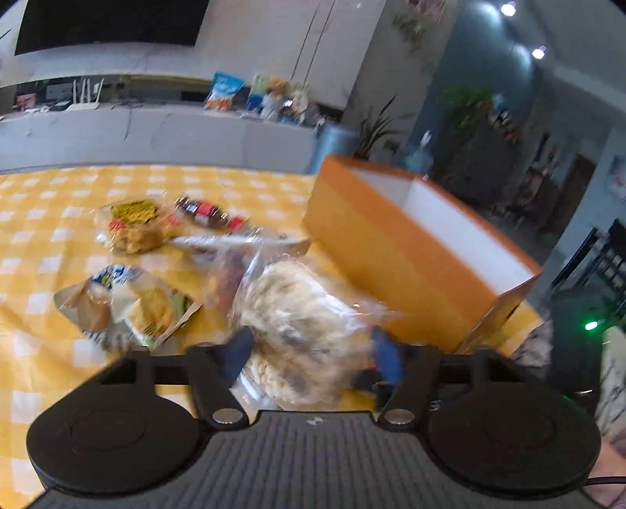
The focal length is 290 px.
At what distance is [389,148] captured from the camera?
2.393 m

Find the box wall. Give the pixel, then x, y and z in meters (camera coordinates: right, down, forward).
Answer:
(391, 259), at (0.081, -0.003, 0.304)

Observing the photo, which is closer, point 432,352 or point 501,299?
point 432,352

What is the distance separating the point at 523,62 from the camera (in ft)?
7.166

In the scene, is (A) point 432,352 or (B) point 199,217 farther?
(B) point 199,217

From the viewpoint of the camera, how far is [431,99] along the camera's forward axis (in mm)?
2167

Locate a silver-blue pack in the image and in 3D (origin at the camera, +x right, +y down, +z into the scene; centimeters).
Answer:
[125,305], at (-13.3, 3.1, 17.4)

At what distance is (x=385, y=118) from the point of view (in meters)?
2.164

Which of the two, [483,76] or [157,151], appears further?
[483,76]

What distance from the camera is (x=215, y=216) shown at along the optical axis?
358 mm

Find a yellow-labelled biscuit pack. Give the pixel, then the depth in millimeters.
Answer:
[133, 227], 274 millimeters

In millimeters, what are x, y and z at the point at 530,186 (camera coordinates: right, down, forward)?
(3443, -1201, 3640)

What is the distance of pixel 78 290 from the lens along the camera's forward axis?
6.37 inches

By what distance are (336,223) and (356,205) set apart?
4.4 centimetres

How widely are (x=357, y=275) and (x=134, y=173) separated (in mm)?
412

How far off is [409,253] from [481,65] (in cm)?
307.5

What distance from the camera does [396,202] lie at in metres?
0.528

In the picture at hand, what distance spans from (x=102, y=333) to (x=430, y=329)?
28.6cm

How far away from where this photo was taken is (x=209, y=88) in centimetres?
149.9

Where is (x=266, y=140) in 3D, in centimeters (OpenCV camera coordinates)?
(-29.3, -72.8, 164.8)

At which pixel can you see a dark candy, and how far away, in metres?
[207,213], 0.355 metres
